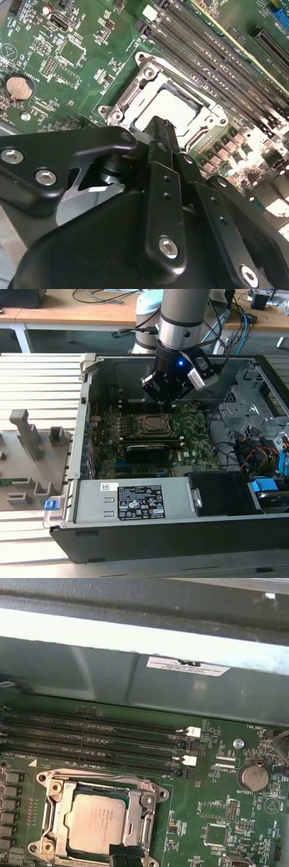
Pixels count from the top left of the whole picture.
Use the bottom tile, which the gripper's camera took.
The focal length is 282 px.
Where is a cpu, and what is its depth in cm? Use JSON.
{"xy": [97, 821], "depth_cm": 21.5}
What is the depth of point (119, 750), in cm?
22.0
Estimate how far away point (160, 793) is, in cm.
22.3
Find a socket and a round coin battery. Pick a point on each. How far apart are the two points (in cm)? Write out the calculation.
Socket: pixel (52, 810), depth ≈ 21.8 cm
Round coin battery: pixel (253, 777), depth ≈ 21.4 cm
Offset across the image ≈ 15.7 cm
Depth offset = 21.8 − 21.4 = 0.4 cm
Distance = √(offset across the image² + depth offset²) = √(15.7² + 0.4²) = 15.7 cm
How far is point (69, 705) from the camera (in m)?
0.22
